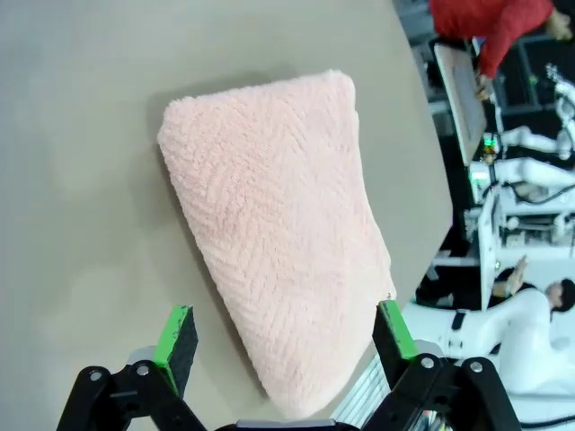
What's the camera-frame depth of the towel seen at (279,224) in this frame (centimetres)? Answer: It's about 23 centimetres away.
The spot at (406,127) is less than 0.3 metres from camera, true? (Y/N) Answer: N
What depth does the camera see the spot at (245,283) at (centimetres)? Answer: Roughly 22 centimetres.
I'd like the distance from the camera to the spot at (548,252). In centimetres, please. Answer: About 289 centimetres.
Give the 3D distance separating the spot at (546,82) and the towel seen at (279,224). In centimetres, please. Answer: approx 429 centimetres
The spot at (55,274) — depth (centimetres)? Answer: It's 17 centimetres away.
